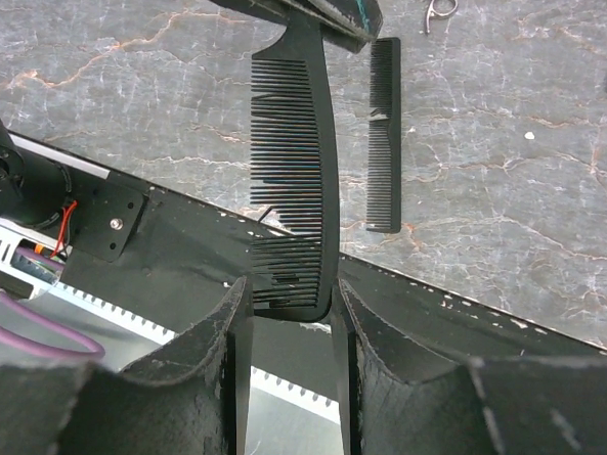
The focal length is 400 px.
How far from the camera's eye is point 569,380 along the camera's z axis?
0.03 meters

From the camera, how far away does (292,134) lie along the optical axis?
0.17 m

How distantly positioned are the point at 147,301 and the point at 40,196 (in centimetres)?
12.7

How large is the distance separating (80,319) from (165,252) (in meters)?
0.10

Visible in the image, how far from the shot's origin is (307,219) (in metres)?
0.16

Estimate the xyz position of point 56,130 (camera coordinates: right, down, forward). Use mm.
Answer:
(-251, -99, 403)

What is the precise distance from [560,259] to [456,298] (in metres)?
0.09

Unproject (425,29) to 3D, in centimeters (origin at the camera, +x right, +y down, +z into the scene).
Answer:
(11.3, -18.4, 37.2)

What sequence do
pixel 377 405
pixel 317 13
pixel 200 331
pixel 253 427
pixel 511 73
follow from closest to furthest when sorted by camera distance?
pixel 377 405
pixel 200 331
pixel 317 13
pixel 253 427
pixel 511 73

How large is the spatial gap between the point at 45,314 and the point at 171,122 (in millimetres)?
216

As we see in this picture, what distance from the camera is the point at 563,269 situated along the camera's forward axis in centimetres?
32.0

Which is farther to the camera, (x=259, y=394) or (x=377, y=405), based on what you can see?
(x=259, y=394)

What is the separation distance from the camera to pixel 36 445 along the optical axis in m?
0.03

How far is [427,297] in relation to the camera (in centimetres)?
32.8

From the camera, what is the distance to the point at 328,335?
0.33 m

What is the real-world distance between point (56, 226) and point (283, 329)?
9.14 inches

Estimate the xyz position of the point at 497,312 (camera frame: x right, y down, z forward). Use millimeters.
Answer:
(156, 68, 320)

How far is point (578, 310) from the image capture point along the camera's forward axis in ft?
1.03

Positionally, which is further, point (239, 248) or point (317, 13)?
point (239, 248)

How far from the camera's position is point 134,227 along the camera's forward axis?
0.37m

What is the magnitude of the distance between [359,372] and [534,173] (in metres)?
0.31

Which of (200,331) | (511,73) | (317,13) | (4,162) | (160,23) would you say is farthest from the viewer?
(160,23)

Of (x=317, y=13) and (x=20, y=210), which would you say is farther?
(x=20, y=210)
